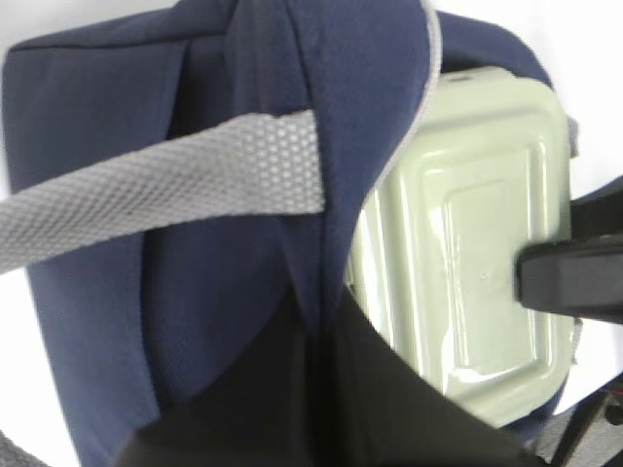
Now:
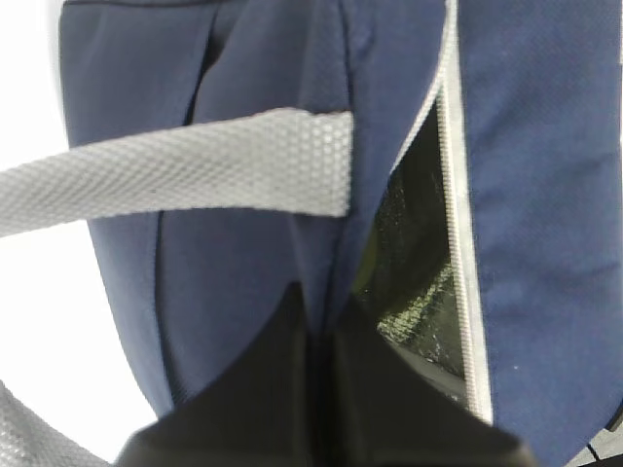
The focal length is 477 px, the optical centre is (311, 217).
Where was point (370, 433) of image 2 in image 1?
on the gripper
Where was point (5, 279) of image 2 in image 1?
out of view
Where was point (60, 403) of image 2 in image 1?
out of view
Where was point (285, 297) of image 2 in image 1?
on the gripper
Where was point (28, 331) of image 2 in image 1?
out of view
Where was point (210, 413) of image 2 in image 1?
on the gripper
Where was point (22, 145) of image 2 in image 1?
out of view
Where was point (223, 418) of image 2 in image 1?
on the gripper
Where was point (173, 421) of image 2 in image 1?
on the gripper
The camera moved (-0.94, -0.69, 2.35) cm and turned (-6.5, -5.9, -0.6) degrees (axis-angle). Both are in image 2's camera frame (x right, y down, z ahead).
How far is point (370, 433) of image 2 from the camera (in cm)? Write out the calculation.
In image 1: it moves with the camera, so can't triangulate
Depth ≈ 5.8 cm
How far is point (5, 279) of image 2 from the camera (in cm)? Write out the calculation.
In image 1: out of view, so can't triangulate
Depth ≈ 28.8 cm
